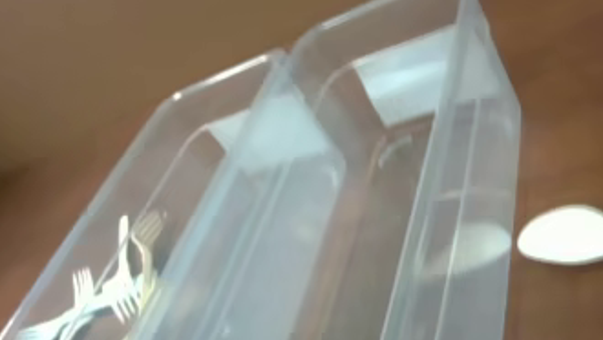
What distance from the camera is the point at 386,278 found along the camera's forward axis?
0.34 metres

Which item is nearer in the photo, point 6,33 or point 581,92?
point 581,92

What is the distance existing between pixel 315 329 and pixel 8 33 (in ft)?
2.26

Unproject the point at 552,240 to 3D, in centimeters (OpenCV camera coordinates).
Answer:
(12.4, 3.5, 27.9)

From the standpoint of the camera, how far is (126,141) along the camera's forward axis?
792 millimetres

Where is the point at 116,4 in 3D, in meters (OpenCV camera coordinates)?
(-0.219, -0.199, 0.754)

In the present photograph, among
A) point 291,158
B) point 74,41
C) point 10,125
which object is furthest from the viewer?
point 10,125

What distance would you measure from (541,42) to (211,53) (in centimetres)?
46.0

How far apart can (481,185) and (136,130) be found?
0.59m

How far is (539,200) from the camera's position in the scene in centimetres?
30.7

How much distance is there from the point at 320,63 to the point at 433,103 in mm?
81

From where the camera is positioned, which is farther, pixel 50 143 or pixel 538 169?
pixel 50 143

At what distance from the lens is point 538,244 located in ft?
0.93

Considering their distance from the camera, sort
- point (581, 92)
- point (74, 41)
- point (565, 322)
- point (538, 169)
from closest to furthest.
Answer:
point (565, 322), point (538, 169), point (581, 92), point (74, 41)

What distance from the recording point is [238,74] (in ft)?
1.39

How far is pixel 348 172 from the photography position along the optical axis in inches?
17.06

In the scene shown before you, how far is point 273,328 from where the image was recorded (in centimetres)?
36.3

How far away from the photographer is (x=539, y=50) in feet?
1.32

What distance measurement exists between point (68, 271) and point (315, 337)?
0.33 metres

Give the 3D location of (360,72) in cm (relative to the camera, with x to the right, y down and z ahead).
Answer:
(4.1, -6.5, 39.6)

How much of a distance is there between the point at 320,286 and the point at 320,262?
0.065 ft

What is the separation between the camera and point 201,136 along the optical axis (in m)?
0.46

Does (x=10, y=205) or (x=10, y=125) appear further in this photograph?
(x=10, y=125)
